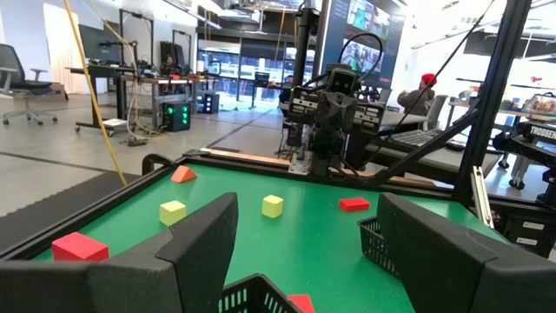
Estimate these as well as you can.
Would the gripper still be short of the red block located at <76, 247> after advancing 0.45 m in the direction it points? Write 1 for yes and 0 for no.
0
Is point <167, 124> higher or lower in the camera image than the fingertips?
higher
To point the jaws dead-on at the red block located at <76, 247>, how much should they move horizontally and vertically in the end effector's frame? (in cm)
26.2 cm left, 16.3 cm down
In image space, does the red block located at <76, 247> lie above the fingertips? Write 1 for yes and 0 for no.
0
